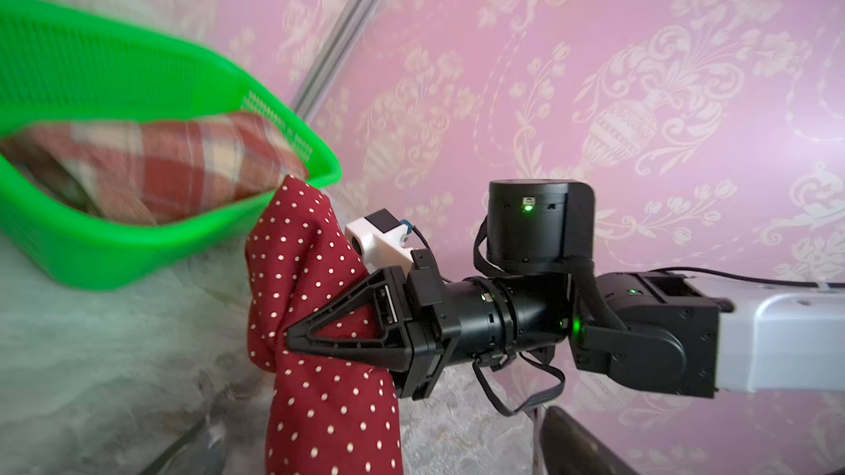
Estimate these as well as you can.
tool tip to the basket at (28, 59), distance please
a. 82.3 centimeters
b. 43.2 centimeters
b

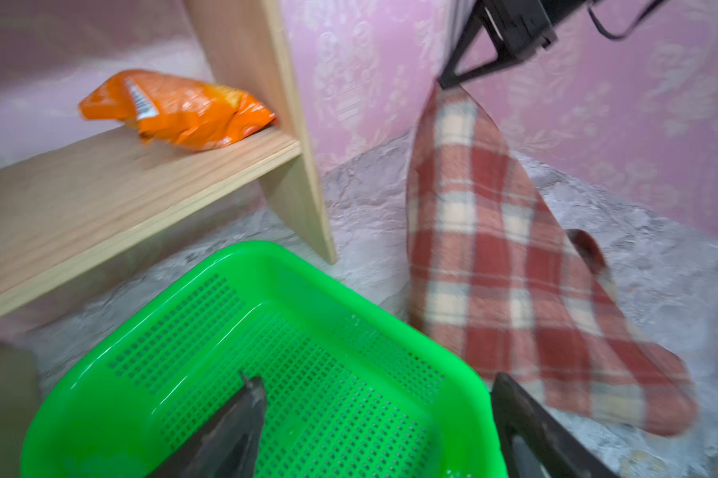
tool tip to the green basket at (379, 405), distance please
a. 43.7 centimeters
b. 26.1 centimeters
b

